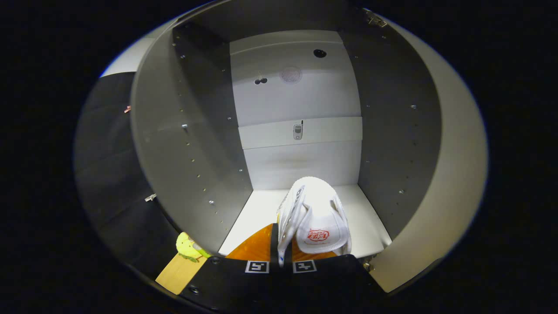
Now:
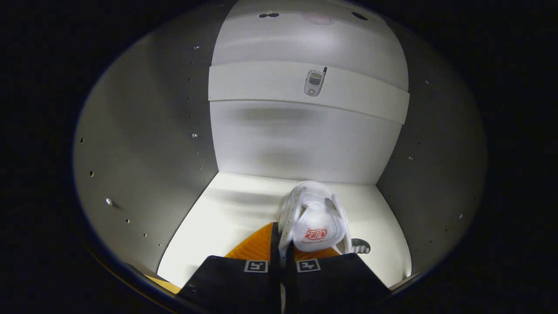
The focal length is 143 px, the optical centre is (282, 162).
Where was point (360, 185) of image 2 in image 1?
[345, 185]
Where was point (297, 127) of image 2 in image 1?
[295, 158]
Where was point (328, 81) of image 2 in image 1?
[305, 129]
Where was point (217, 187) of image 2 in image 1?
[255, 198]
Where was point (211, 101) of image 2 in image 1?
[244, 149]
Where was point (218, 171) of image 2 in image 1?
[253, 189]
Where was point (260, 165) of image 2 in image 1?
[278, 182]
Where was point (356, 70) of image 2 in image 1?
[320, 116]
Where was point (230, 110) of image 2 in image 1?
[255, 154]
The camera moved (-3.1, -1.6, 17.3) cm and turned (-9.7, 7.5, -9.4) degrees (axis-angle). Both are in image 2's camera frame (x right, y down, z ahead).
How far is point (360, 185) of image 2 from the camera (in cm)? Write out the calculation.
Match in image 1: (345, 185)
Lens distortion: too large to triangulate
Estimated depth ≈ 26.4 cm
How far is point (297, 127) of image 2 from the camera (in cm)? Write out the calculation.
Match in image 1: (295, 158)
Lens distortion: too large to triangulate
Estimated depth ≈ 20.6 cm
